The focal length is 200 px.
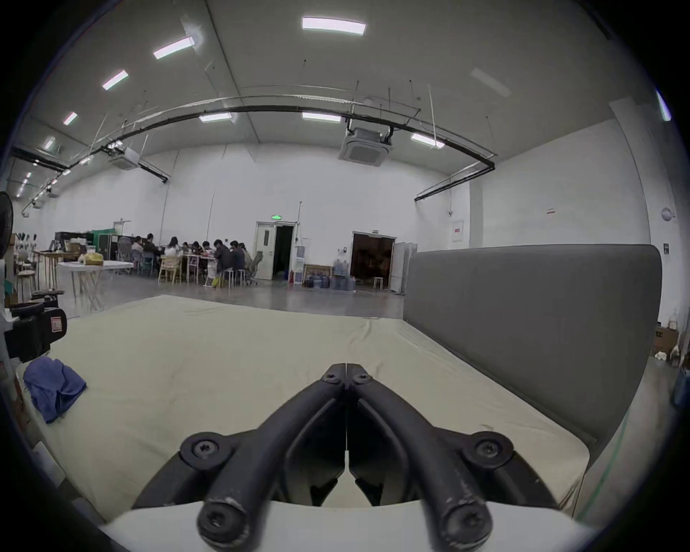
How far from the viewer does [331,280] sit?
21.680 ft

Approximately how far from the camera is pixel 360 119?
3.193m

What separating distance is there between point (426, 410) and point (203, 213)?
8.506 meters

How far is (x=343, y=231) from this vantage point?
729.6 cm

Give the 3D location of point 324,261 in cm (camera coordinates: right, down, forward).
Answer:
(-73.8, -53.7, 726.0)

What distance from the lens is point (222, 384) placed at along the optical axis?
472 millimetres

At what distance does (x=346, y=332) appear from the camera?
1.112m

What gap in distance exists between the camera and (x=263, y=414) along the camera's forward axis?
1.312 ft

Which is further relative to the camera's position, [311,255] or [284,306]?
[311,255]

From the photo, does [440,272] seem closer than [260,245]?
Yes

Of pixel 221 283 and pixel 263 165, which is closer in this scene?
pixel 221 283

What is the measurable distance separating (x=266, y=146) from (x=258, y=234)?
350.8cm

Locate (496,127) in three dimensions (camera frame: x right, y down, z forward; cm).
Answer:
(435.2, -427.1, 373.9)

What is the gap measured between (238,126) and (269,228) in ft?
12.111

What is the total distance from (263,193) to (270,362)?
290.19 inches

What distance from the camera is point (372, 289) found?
7597 mm

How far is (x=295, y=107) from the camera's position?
2.986m

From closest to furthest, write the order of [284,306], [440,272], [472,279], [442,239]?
[472,279] → [440,272] → [284,306] → [442,239]

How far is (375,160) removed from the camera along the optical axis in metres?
4.165

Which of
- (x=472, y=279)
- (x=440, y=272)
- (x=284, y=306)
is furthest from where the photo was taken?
(x=284, y=306)

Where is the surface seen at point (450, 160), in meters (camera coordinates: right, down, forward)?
(4.106, -4.487, 6.450)

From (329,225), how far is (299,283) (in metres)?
2.307

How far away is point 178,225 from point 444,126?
9.899 m
